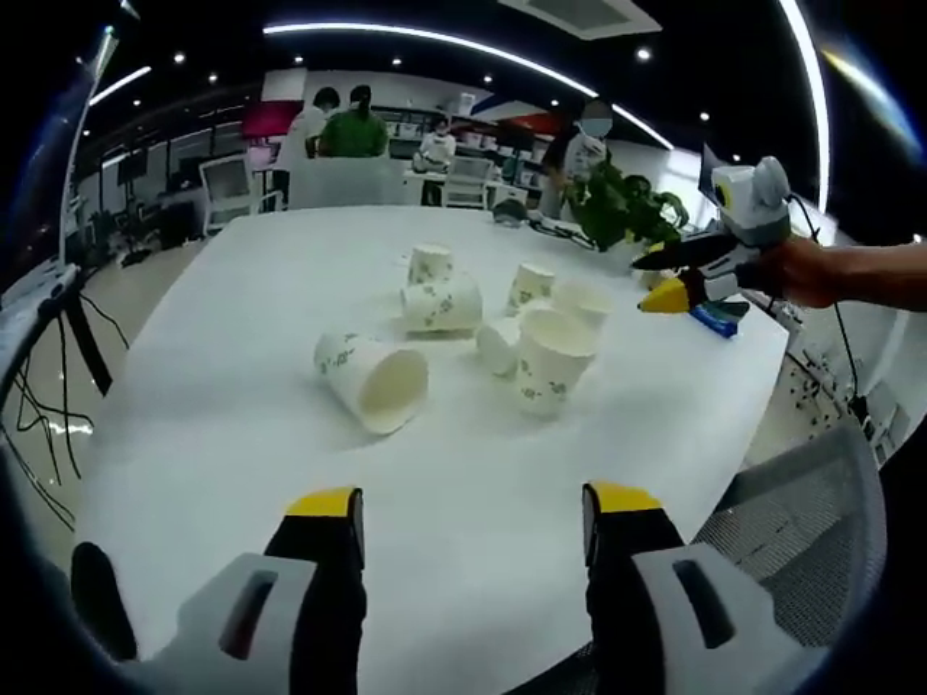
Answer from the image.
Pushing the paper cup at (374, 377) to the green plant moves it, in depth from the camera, farther
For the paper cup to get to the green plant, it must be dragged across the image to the right.
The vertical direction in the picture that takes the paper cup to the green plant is up.
